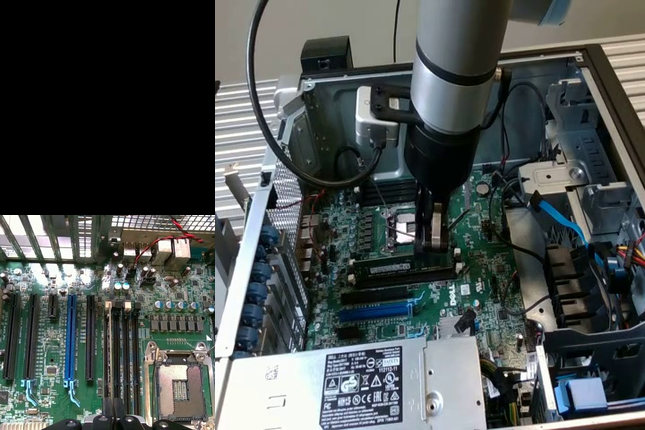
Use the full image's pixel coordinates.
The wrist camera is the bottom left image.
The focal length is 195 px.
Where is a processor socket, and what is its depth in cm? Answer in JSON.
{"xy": [181, 389], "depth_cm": 20.3}
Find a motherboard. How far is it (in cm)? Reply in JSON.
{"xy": [48, 372], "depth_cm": 20.1}
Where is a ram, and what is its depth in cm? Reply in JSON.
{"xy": [108, 352], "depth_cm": 20.8}
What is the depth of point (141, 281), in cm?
22.4
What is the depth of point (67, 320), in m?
0.207
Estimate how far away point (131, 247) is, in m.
0.219
